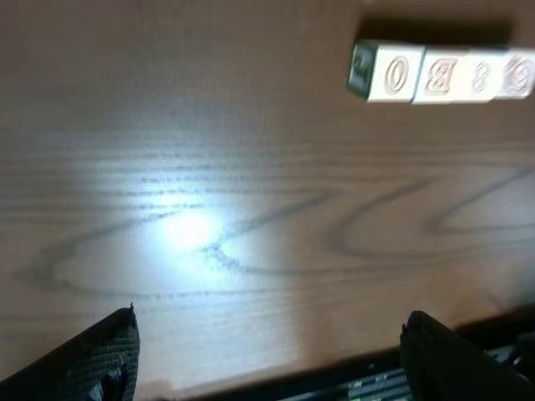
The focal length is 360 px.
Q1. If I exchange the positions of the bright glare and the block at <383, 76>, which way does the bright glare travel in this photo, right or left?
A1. right

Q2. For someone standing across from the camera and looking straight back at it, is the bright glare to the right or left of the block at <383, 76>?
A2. right

